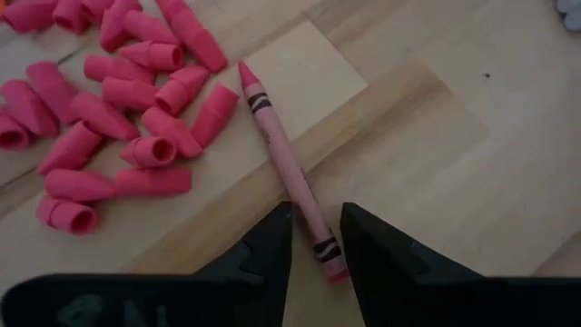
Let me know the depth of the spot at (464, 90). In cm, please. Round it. 12 cm
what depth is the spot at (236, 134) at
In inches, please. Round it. 5 in
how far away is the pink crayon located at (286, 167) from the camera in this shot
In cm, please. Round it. 11 cm
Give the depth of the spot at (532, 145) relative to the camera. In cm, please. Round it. 12 cm
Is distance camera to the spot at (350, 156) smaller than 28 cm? yes
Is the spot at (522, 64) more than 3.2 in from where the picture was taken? yes
